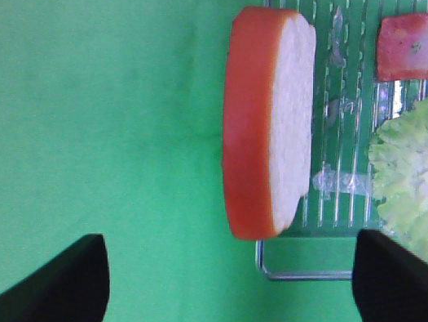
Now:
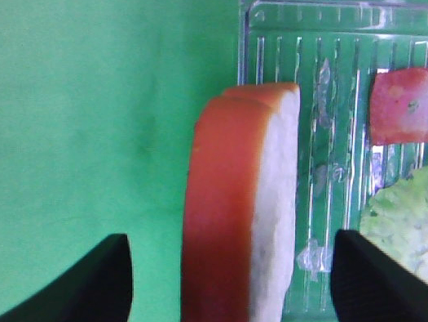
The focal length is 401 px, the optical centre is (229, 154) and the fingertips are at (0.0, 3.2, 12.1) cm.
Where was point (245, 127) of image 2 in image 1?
[267, 26]
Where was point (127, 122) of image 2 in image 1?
[171, 63]
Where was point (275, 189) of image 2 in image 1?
[292, 82]
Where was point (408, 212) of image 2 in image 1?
[411, 138]
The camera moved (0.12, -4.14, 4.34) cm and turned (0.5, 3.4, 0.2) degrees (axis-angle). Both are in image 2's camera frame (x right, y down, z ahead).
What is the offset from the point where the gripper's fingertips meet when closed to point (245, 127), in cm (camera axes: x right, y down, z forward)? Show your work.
In image 1: (267, 26)
Lens distortion: small
Without the rotation = (267, 26) rotated by (-0.5, -3.4, -0.2) degrees = (243, 30)
Shift in y = 30 − 127 = -97 px
Pixels from centre = 30 − 154 = -124 px
Depth = (focal length × move down − pixels from centre × move ahead) / shift = (401 × (-4.14) − (-124) × 4.34) / (-97) = (-1660.14 − (-538.16)) / (-97) = -1121.98 / (-97) = 11.6 cm
Right of the camera = (x − centre x) × depth / focal length = (245 − 229) × 11.6 / 401 = 0.5 cm
Down from the camera = (y − centre y) × depth / focal length = (127 − 154) × 11.6 / 401 = -0.8 cm
Offset = (right, down, depth) − fingertips = (0.5, -0.8, 11.6) − (0.0, 3.2, 12.1) = (0.5, -4.0, -0.5) cm
Between the fingers? no
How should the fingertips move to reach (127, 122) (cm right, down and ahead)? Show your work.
In image 1: (171, 63)
Lens distortion: small
Without the rotation = (171, 63) rotated by (-0.5, -3.4, -0.2) degrees = (146, 66)
Shift in y = 66 − 122 = -56 px
Pixels from centre = 66 − 154 = -88 px
Depth = (focal length × move down − pixels from centre × move ahead) / shift = (401 × (-4.14) − (-88) × 4.34) / (-56) = (-1660.14 − (-381.92)) / (-56) = -1278.22 / (-56) = 22.8 cm
Right of the camera = (x − centre x) × depth / focal length = (127 − 229) × 22.8 / 401 = -5.8 cm
Down from the camera = (y − centre y) × depth / focal length = (122 − 154) × 22.8 / 401 = -1.8 cm
Offset = (right, down, depth) − fingertips = (-5.8, -1.8, 22.8) − (0.0, 3.2, 12.1) = (-5.8, -5.0, 10.7) cm
Between the fingers? no
